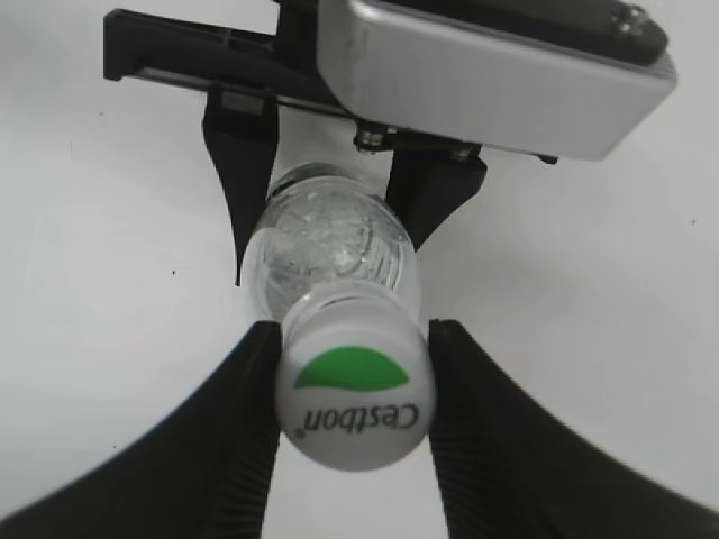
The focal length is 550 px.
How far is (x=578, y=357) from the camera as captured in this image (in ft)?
1.049

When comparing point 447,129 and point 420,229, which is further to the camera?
point 420,229

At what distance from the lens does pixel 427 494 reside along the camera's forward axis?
0.319 metres

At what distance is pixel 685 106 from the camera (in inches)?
11.85

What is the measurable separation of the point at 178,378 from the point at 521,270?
0.191m

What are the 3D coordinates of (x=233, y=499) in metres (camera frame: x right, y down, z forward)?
(-0.018, 0.035, 0.077)

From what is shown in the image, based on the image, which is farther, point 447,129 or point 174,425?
point 447,129

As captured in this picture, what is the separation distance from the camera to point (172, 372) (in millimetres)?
280

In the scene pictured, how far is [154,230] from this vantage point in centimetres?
26.6

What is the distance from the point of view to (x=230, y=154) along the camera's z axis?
18.2 centimetres

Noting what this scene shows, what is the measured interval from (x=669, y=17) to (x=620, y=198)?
96 millimetres

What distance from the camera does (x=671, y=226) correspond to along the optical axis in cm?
31.3

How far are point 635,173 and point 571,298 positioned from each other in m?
0.076

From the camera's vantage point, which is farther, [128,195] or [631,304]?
[631,304]

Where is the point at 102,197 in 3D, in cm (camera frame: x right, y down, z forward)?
(-12.1, -2.4, 25.9)

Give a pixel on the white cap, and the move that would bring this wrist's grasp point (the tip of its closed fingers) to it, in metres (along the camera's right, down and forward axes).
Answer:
(354, 395), offset (0.000, 0.001, -0.021)

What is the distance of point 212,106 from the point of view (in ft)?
0.613

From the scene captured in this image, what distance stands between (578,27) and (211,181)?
0.636 ft
